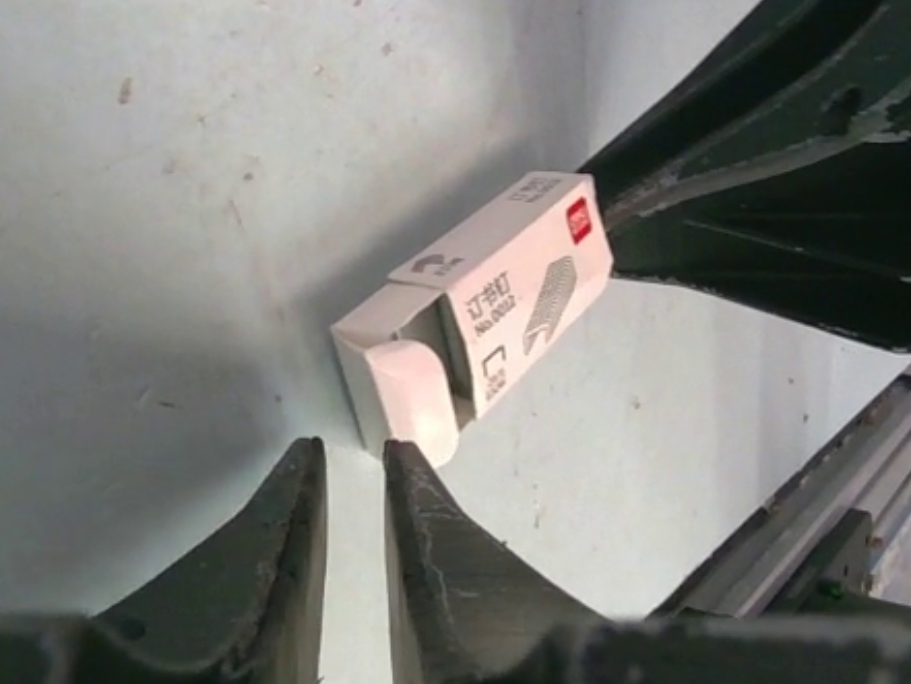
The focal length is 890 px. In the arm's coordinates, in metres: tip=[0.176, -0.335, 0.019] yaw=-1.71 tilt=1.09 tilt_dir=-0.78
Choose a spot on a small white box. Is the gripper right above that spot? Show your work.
Small white box: at (476, 306)
Where the gripper would land: (296, 452)
Offset right in the picture: about 0.028 m
Offset up in the picture: about 0.025 m
Picture right, in the arm's axes = (cos(yaw), sin(yaw)) = (cos(-1.71), sin(-1.71)) = (-0.139, -0.990)
Picture up, in the arm's axes = (-sin(yaw), cos(yaw)) = (0.990, -0.139)
Move = offset right * picture right + offset up * picture up = 0.028 * (-0.139, -0.990) + 0.025 * (0.990, -0.139) = (0.021, -0.031) m
Goal = tip + move = (0.176, -0.335) + (0.021, -0.031) = (0.197, -0.366) m
Distance to move = sqrt(0.021^2 + (-0.031)^2) = 0.037 m
Lined up (within 0.02 m)? 0.037 >= 0.02, so no
